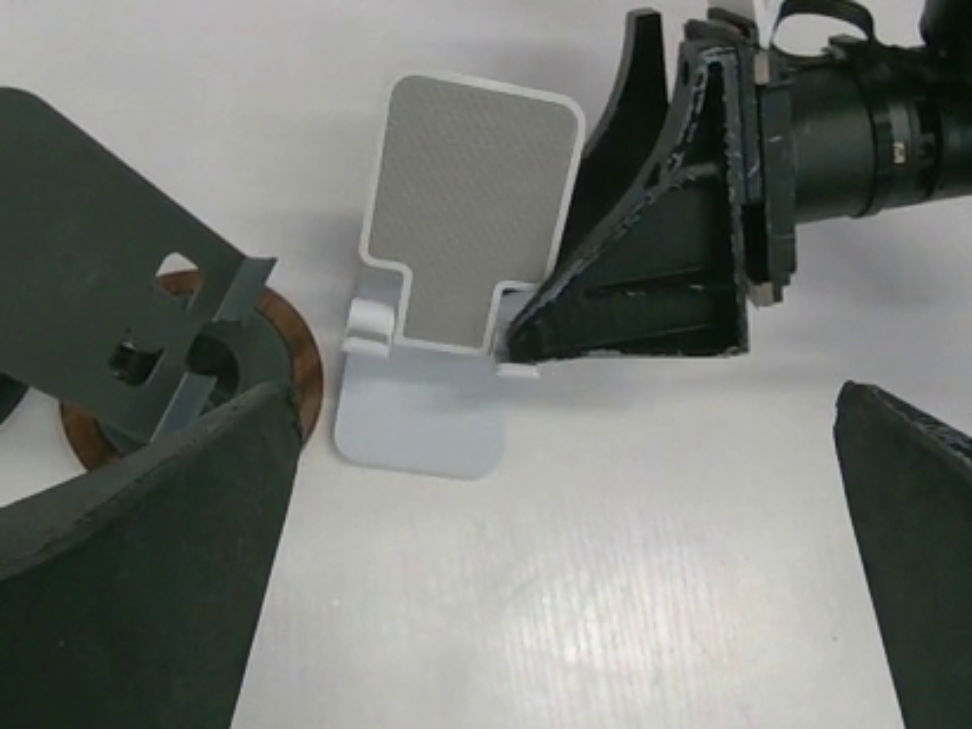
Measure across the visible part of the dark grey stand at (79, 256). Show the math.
Real size: about 6.6 cm
Endpoints: (1, 369), (139, 172)
Size in pixels = sqrt((139 - 1)^2 + (369 - 172)^2) = 241 px
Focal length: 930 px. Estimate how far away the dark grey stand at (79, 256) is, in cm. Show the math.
Distance from the camera = focal length * real size / size in pixels = 930 * 6.6 / 241 = 25.5 cm
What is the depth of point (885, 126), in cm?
29.4
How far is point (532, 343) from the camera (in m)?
0.305
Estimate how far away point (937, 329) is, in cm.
43.6
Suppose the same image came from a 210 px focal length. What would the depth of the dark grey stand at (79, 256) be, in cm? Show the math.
Distance from the camera = focal length * real size / size in pixels = 210 * 6.6 / 241 = 5.8 cm
